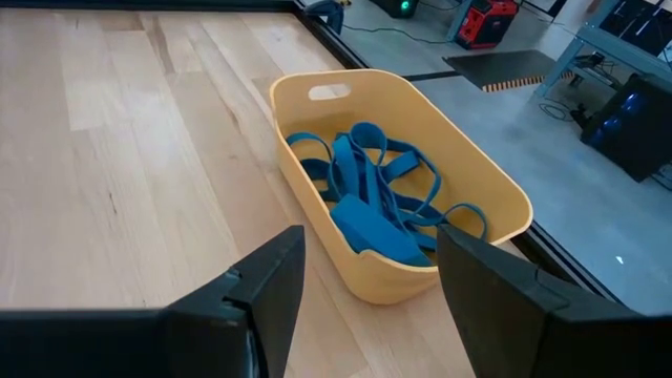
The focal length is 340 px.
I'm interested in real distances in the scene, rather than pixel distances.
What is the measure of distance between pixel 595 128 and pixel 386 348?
2.86 metres

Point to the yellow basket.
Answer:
[399, 189]

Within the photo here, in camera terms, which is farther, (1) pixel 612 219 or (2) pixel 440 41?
(2) pixel 440 41

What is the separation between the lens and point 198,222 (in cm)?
26.9

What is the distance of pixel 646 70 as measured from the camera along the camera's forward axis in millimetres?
2152

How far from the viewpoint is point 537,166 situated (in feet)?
6.70

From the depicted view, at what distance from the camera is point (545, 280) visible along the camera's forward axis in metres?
0.07

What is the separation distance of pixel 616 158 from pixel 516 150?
2.673ft

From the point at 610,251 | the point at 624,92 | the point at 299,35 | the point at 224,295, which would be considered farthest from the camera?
the point at 624,92

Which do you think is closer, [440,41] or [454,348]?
[454,348]

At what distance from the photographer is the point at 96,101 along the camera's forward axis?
33.4cm

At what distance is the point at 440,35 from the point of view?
3161 mm

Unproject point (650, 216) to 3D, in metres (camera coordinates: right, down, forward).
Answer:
(1.824, 0.176, 1.952)

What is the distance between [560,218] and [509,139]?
0.64 meters

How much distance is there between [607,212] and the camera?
1890mm

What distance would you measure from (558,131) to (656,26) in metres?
0.82

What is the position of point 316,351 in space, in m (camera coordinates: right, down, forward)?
(-0.012, 0.108, 0.223)

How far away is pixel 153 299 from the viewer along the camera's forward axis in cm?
22.1
